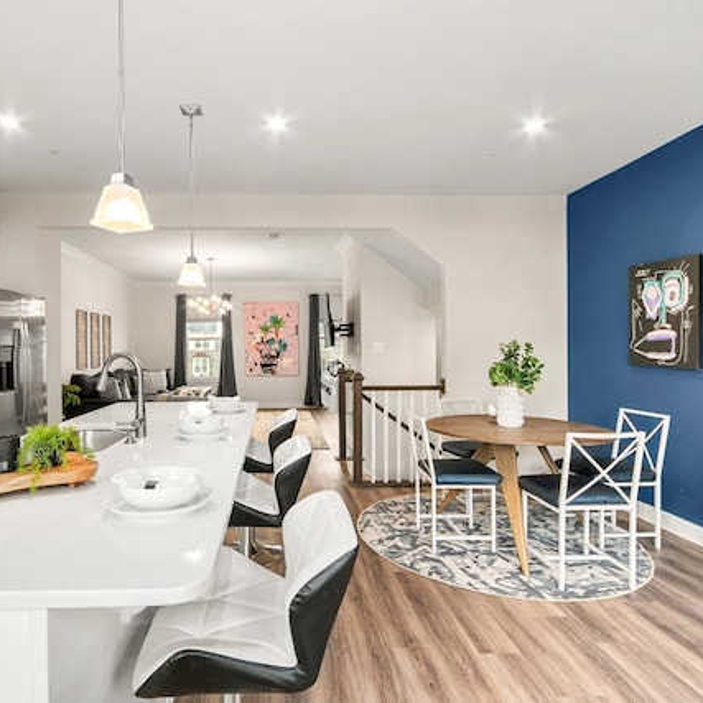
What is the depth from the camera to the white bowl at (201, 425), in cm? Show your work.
Opposite edges: (178, 426), (223, 424)
Physical size across the view ≈ 20.2 cm
Apparent size = √((223 - 178)² + (426 - 424)²) = 45 px
Focal length ≈ 540 px
Depth = focal length × physical size / apparent size = 540 × 20.2 / 45 = 242.4 cm
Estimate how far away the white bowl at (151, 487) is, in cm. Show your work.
Opposite edges: (114, 490), (203, 486)
Physical size across the view ≈ 22.3 cm
Apparent size = √((203 - 114)² + (490 - 486)²) = 89 px
Depth = focal length × physical size / apparent size = 540 × 22.3 / 89 = 135.3 cm
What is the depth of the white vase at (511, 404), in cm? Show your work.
Opposite edges: (509, 385), (509, 428)
Physical size across the view ≈ 27.6 cm
Apparent size = 428 - 385 = 43 px
Depth = focal length × physical size / apparent size = 540 × 27.6 / 43 = 346.6 cm
